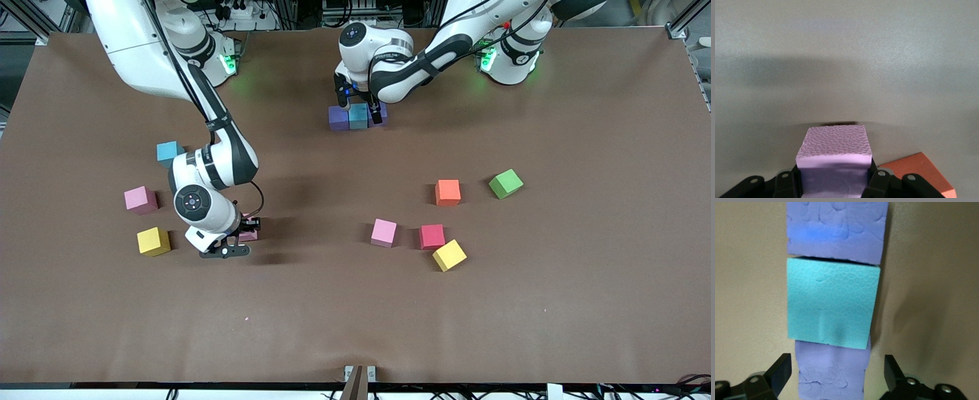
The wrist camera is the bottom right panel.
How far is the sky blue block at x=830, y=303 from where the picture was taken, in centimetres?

Roughly 11.1 centimetres from the viewpoint.

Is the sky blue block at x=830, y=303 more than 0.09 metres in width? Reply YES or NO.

NO

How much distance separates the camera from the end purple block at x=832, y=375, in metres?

About 0.133 metres.

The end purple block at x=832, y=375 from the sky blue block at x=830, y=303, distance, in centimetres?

They're about 6.4 centimetres apart.

